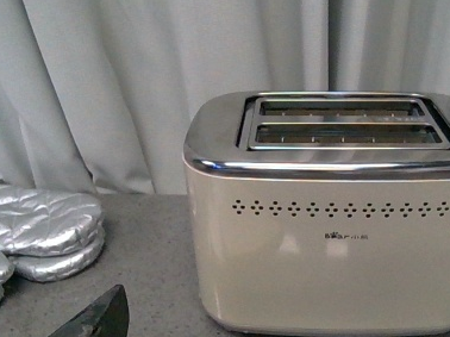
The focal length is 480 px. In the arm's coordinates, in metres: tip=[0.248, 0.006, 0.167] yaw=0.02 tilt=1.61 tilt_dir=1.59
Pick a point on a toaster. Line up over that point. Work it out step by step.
Toaster: at (347, 245)
Spot straight below the gripper: below the picture
Offset right in the picture ~ 0.041 m
Offset up in the picture ~ 0.217 m
Picture right, in the arm's axes = (cos(yaw), sin(yaw)) = (cos(0.02), sin(0.02)) = (1.000, 0.020)
Picture up, in the arm's axes = (-sin(yaw), cos(yaw)) = (-0.020, 1.000)
Move = offset right * picture right + offset up * picture up = 0.041 * (1.000, 0.020) + 0.217 * (-0.020, 1.000) = (0.037, 0.218) m
Goal = tip + move = (0.248, 0.006) + (0.037, 0.218) = (0.285, 0.224) m
Distance to move = sqrt(0.037**2 + 0.218**2) = 0.221 m
Lined up already (within 0.02 m)? 0.221 >= 0.02, so no
